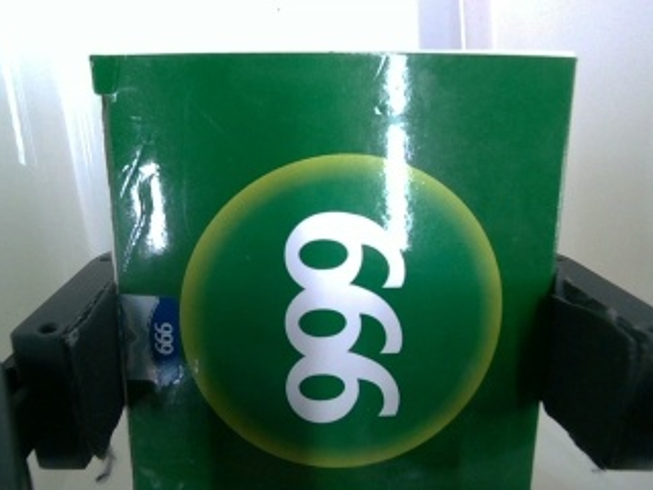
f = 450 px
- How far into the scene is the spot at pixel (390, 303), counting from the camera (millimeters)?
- 75 millimeters
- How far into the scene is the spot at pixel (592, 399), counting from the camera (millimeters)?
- 72 millimeters
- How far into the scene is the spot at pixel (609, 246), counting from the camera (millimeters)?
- 212 millimeters
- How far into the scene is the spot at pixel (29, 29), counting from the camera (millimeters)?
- 149 millimeters
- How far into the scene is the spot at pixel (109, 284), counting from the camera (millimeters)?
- 74 millimeters
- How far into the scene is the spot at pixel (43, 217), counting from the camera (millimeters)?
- 159 millimeters
